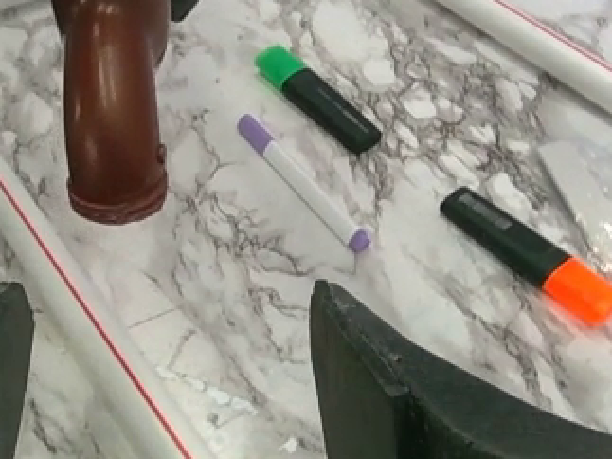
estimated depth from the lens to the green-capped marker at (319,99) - 19.3 inches
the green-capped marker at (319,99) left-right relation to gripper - Right
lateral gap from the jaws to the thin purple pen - 2.8 inches right
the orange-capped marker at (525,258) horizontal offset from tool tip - 7.4 inches right
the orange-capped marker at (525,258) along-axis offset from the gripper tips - 6.2 inches
